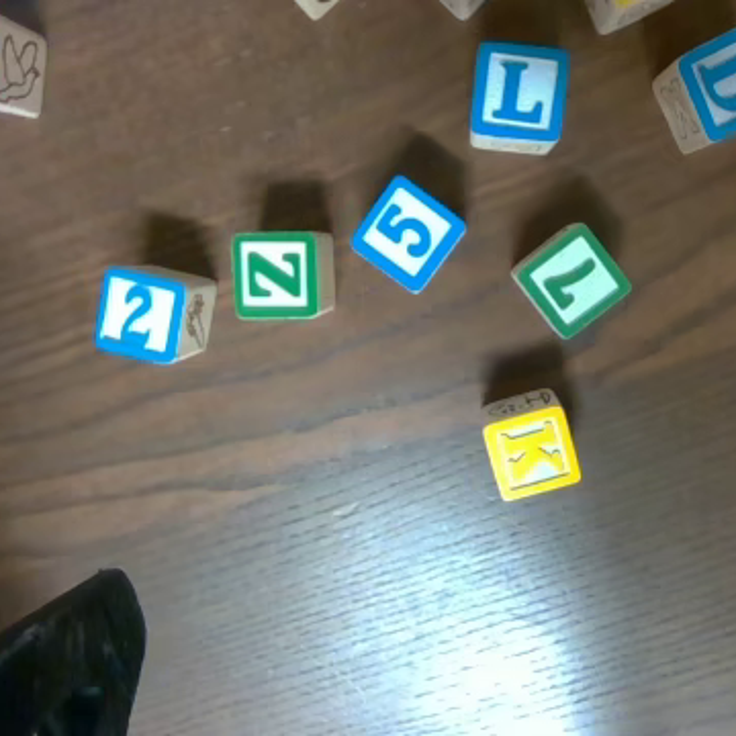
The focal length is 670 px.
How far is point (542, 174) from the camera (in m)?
0.256
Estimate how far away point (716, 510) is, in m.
0.278
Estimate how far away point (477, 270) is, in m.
0.262
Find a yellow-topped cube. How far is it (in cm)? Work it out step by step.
Pixel: (526, 432)
Edge pixels: (517, 398), (542, 491)
Size in the image = sqrt((542 - 517)**2 + (491 - 398)**2) = 96 px
Physical size ~ 3.6 cm
Depth = focal length * physical size / size in the image = 670 * 3.6 / 96 = 25.1 cm
